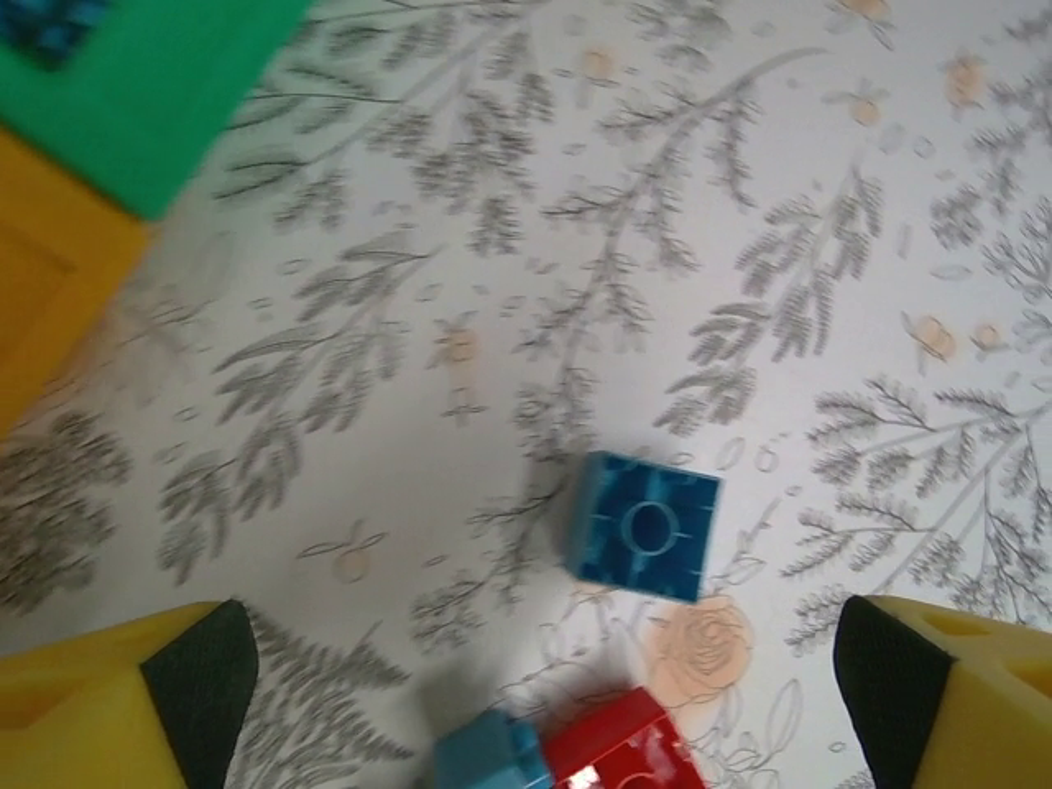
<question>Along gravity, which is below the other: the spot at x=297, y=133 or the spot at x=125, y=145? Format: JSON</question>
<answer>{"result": "spot at x=297, y=133"}</answer>
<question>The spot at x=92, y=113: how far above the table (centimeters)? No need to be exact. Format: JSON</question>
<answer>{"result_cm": 4}</answer>
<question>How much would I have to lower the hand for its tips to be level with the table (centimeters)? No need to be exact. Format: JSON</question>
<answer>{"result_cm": 8}</answer>
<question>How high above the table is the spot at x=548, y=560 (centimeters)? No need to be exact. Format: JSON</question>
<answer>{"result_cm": 0}</answer>
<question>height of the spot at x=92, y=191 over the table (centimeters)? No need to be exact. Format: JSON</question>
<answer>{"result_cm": 4}</answer>
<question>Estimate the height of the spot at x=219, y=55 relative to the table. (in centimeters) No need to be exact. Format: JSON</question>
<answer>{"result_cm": 4}</answer>
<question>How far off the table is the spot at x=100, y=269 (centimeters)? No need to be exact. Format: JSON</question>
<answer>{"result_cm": 3}</answer>
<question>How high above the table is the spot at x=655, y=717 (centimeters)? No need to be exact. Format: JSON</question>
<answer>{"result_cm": 2}</answer>
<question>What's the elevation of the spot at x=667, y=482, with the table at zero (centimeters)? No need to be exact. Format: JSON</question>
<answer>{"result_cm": 2}</answer>
